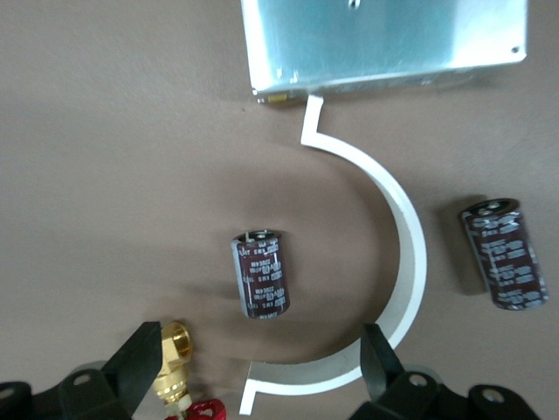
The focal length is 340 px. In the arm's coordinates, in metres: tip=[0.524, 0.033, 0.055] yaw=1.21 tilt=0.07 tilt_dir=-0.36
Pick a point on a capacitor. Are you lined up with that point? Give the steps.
Capacitor: pixel (261, 273)
Spot straight below the gripper: (264, 312)
Gap right in the image ≈ -0.001 m
Gap up in the image ≈ 0.024 m
Image right, in the arm's axes = (cos(yaw), sin(yaw)) = (cos(1.21), sin(1.21)) = (0.353, 0.936)
Image up, in the arm's axes = (-sin(yaw), cos(yaw)) = (-0.936, 0.353)
Move = gap right · image right + gap up · image up = -0.001 · (0.353, 0.936) + 0.024 · (-0.936, 0.353) = (-0.023, 0.008) m
New position = tip + move = (0.524, 0.033) + (-0.023, 0.008) = (0.501, 0.041) m
Distance to move = √((-0.023)² + 0.008²) = 0.024 m
Lined up (within 0.02 m)? 0.024 ≥ 0.02, so no
